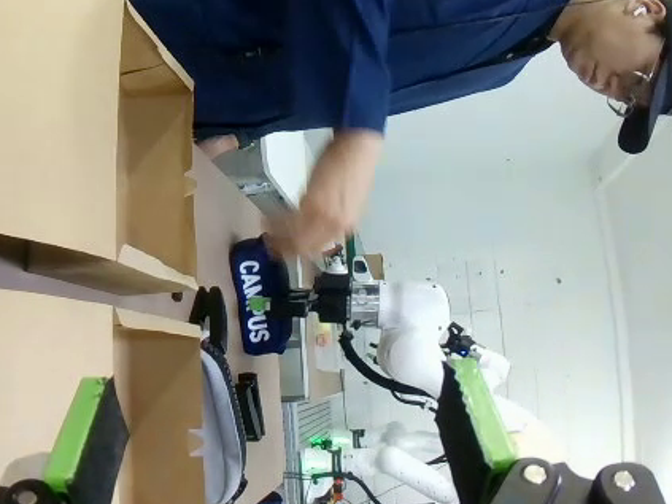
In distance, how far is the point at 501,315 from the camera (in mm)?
3533

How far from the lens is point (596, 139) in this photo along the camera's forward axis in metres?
3.404

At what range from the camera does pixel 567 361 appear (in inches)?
133.69

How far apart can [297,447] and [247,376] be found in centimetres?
119.7

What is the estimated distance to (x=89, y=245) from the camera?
0.382 metres

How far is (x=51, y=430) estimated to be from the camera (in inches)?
12.65

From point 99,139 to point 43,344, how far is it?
0.162 metres

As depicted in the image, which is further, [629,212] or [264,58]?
[629,212]

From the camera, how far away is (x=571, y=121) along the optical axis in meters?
3.242

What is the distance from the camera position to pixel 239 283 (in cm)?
98.4

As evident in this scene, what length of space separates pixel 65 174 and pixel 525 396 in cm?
345.9

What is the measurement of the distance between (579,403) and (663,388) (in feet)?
2.025

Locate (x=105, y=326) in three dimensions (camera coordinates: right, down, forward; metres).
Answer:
(-0.163, 0.055, 0.385)

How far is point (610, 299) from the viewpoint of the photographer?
343.0 cm

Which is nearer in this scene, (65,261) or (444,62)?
(65,261)

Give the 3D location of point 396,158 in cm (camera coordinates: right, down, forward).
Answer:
(39.6, -60.1, 367.4)

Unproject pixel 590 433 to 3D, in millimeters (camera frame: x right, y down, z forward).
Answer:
(1614, 1138, 3272)

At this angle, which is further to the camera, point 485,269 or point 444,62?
point 485,269

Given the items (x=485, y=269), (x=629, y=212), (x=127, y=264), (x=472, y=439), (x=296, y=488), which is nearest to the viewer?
(x=472, y=439)

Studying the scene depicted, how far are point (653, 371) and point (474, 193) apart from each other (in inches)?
64.23

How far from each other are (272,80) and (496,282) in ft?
9.978

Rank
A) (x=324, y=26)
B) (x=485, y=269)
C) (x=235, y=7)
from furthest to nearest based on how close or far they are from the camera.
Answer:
(x=485, y=269), (x=235, y=7), (x=324, y=26)

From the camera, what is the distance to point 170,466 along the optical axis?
22.00 inches
